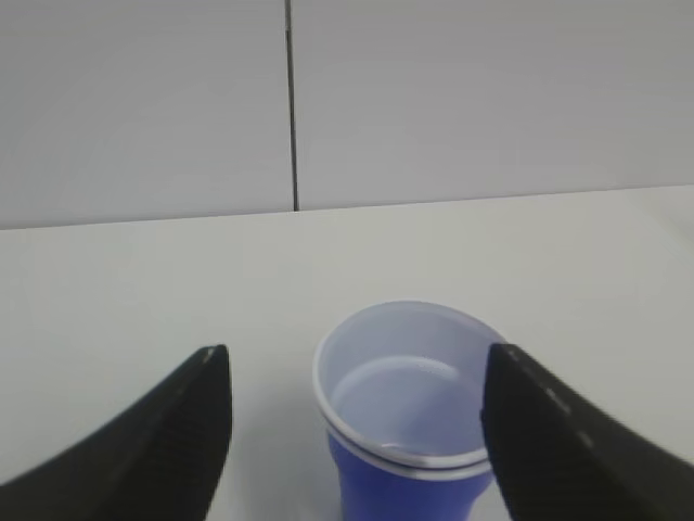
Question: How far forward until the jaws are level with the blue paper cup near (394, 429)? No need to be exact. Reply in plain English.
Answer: The axial distance from the jaws to the blue paper cup near (394, 429) is 7cm.

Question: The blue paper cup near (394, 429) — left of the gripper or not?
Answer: No

